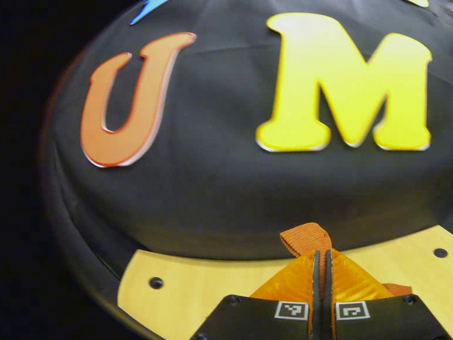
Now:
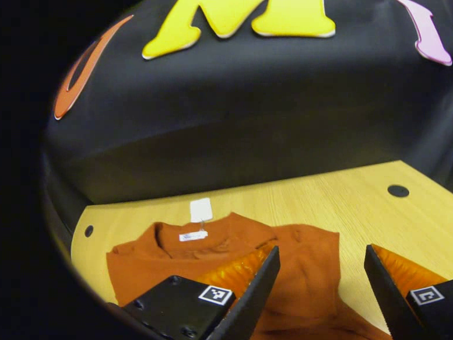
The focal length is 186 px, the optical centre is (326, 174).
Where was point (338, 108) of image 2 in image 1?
[414, 199]
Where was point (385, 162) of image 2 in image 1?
[428, 228]
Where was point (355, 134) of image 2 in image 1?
[418, 214]
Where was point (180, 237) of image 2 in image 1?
hidden
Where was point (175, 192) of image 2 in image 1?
[263, 256]
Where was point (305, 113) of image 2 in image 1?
[393, 205]
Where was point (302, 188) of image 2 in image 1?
[376, 254]
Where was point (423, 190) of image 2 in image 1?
out of view
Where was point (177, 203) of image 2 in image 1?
[266, 266]
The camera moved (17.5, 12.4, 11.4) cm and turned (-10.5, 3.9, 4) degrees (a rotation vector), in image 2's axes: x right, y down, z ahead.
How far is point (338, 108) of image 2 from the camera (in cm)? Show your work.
In image 1: (414, 199)
Lens distortion: too large to triangulate
Estimated depth ≈ 34.6 cm
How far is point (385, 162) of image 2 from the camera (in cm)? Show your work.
In image 1: (428, 228)
Lens distortion: too large to triangulate
Estimated depth ≈ 51.3 cm
